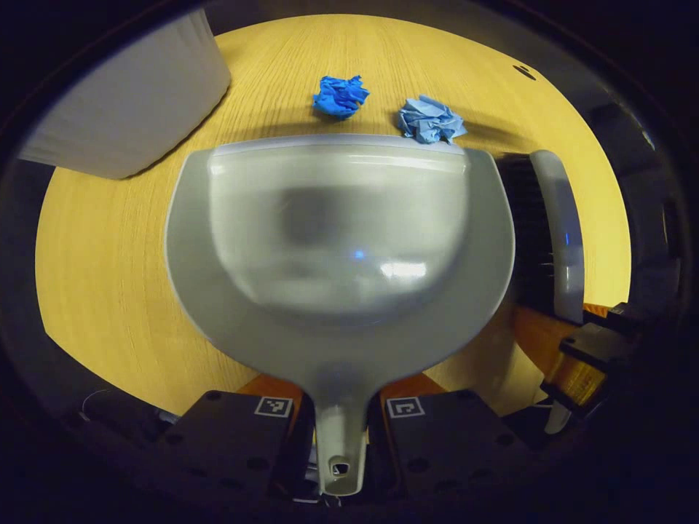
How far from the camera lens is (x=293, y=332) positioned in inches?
5.03

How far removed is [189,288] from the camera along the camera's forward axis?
0.353ft

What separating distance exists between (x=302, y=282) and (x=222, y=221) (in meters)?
0.07

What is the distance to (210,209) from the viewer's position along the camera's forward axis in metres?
0.14

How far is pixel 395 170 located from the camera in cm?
14.4

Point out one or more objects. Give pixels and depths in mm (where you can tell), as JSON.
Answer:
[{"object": "table", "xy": [107, 255]}, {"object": "grey bin", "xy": [129, 102]}, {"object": "dustpan", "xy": [340, 247], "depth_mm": 144}]

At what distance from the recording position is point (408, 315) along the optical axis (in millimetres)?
137

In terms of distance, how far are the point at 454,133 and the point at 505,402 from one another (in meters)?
0.31

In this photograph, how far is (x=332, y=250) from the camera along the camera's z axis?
0.471ft

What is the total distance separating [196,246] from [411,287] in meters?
0.14

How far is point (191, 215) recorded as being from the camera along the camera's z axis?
12.2cm

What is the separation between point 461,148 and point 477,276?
109 millimetres

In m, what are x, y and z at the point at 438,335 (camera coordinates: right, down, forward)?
(0.049, 0.045, 0.114)

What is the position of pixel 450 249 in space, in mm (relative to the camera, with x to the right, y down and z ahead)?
(67, -10, 145)

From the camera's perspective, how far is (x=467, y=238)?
14.1 cm
